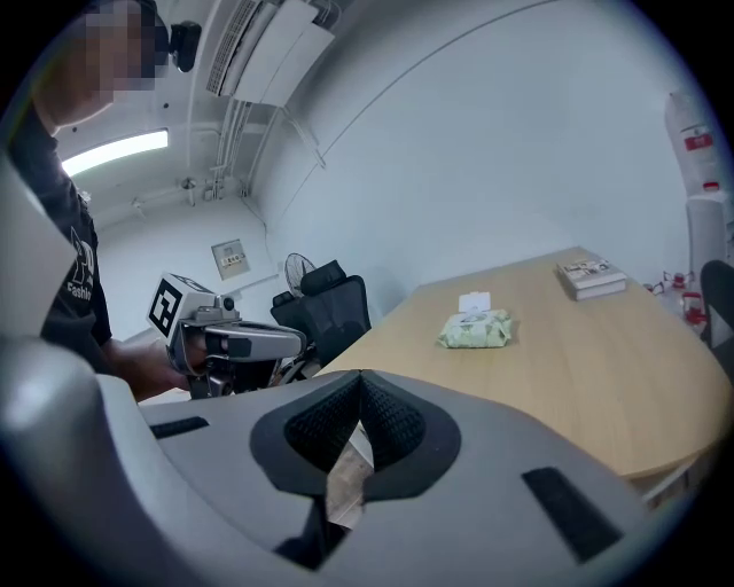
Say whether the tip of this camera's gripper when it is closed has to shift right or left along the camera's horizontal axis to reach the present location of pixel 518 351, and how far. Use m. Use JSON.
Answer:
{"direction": "right", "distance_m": 0.347}

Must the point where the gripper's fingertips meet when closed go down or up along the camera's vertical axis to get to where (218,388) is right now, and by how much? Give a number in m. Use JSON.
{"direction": "down", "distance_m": 0.060}

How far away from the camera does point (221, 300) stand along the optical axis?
0.612 feet

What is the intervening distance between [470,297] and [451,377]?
0.802ft

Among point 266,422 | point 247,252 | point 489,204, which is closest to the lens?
point 266,422

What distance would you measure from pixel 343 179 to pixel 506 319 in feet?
4.975

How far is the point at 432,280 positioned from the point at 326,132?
1.618 metres

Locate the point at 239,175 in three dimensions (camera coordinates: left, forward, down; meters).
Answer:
(1.996, 2.099, -1.771)

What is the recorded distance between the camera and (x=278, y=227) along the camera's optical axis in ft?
7.840

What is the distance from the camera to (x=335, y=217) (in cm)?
157.1

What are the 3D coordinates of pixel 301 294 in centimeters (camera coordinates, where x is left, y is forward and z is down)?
(73.3, 191.1, 7.5)

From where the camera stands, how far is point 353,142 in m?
1.149

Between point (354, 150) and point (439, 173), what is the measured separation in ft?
2.397

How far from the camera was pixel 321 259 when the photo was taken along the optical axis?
1942 mm

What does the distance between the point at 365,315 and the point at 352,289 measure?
0.196 metres

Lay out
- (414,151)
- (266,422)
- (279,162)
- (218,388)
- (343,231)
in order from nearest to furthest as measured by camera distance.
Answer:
(266,422) → (218,388) → (414,151) → (343,231) → (279,162)

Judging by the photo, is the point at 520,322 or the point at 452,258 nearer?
the point at 520,322

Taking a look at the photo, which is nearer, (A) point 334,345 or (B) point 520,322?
(B) point 520,322

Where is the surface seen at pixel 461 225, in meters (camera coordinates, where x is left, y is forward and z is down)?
(-0.577, 0.923, -0.372)

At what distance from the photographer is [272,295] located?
106.02 inches

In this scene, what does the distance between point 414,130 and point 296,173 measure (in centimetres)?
143.3

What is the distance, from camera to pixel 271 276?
106.95 inches

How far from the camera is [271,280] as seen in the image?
2715 mm

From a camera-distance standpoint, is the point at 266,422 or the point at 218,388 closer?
the point at 266,422

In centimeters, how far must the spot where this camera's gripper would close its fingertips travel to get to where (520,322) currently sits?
50.4

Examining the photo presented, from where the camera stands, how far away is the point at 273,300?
8.439 feet

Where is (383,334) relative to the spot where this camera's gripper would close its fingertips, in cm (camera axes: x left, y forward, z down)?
(-8.5, 60.1, 14.3)
